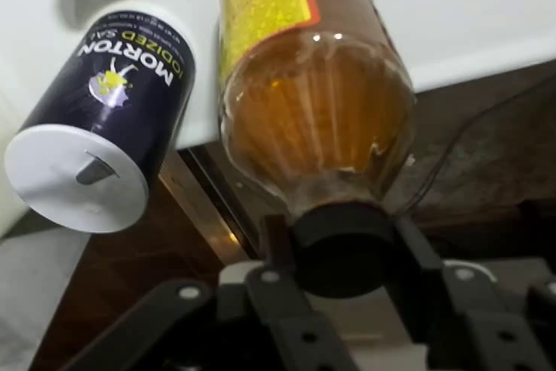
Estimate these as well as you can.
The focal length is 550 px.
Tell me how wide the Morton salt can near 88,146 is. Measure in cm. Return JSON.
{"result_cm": 7.8}
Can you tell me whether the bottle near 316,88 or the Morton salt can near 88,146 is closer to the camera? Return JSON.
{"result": "bottle"}
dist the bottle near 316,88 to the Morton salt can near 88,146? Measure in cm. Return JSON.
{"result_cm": 16.7}
